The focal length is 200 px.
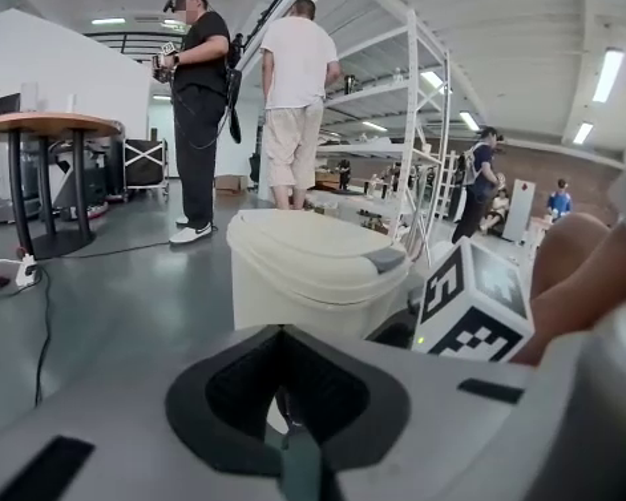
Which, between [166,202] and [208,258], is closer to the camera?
[208,258]

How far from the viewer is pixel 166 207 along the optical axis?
1.796 m

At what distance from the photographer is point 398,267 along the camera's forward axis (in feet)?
0.810

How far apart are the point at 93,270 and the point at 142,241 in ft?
1.409

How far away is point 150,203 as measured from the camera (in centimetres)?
183.2

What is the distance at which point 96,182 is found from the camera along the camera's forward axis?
1141mm

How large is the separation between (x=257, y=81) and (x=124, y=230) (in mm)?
4073

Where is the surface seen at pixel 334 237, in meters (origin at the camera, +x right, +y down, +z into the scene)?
(0.030, -0.018, 0.280)

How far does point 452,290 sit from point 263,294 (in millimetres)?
207

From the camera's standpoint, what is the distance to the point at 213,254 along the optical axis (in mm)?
1063

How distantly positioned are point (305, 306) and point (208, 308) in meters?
0.613

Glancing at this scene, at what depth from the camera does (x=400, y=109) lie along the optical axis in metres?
1.517

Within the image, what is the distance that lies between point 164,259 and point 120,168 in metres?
1.924

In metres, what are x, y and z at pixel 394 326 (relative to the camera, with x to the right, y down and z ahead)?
(0.097, 0.090, 0.233)

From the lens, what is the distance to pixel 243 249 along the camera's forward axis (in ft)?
0.885

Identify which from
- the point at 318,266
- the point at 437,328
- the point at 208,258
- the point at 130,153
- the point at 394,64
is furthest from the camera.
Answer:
the point at 130,153

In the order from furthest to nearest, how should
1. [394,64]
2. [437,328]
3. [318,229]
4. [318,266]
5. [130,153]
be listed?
[130,153] > [394,64] > [318,229] > [318,266] > [437,328]

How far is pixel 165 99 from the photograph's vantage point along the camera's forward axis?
132.27 inches

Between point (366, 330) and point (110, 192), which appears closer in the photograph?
point (366, 330)

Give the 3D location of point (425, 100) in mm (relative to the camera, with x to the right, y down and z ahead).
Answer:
(816, -981, 1088)

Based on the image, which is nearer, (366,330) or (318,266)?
(318,266)

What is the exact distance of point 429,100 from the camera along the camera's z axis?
1182 mm

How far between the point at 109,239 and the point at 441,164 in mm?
2520
